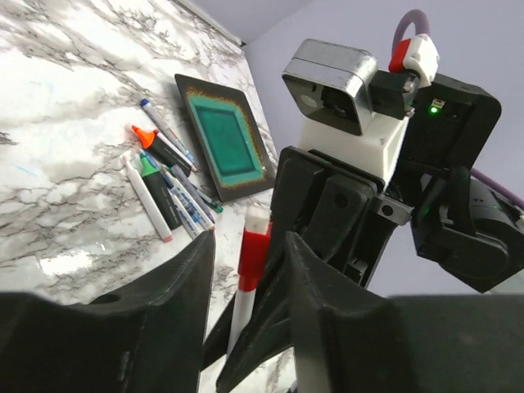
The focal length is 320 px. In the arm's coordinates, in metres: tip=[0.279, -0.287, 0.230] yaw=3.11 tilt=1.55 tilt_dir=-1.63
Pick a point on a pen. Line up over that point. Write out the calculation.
Pen: pixel (151, 209)
Going straight down, the gripper lands at: (250, 240)
Gap right in the picture: about 0.071 m (as if seen from straight overhead; perspective puts the point's pixel left of the landing spot)
Gap up in the picture: about 0.145 m
Picture right, in the arm's axes = (cos(yaw), sin(yaw)) = (cos(3.11), sin(3.11)) = (-1.000, 0.032)
Picture up, in the arm's axes = (-sin(yaw), cos(yaw)) = (-0.032, -1.000)
Move = gap right * picture right + gap up * picture up = 0.071 * (-1.000, 0.032) + 0.145 * (-0.032, -1.000) = (-0.076, -0.143) m
Goal = tip + move = (0.279, -0.287) + (-0.076, -0.143) = (0.203, -0.430) m
Distance to move = sqrt((-0.076)^2 + (-0.143)^2) = 0.162 m
Lined up to begin with (within 0.02 m)? 0.162 >= 0.02, so no
